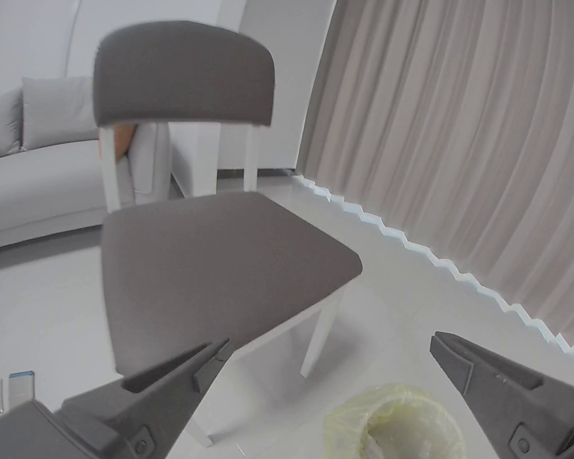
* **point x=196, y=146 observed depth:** 1.003 meters.
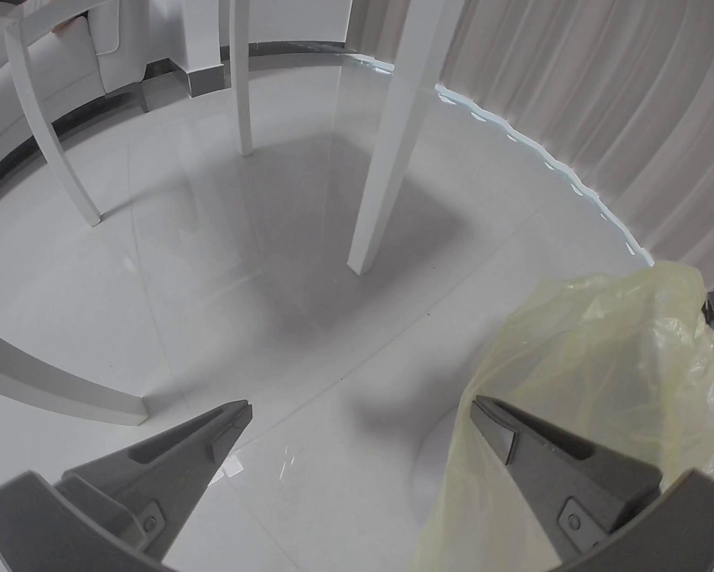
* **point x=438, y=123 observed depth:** 0.766 meters.
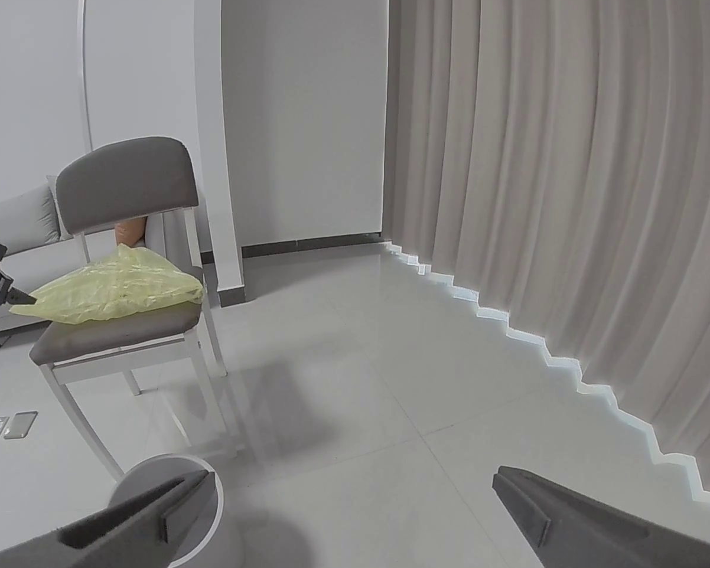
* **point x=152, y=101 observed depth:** 1.567 meters.
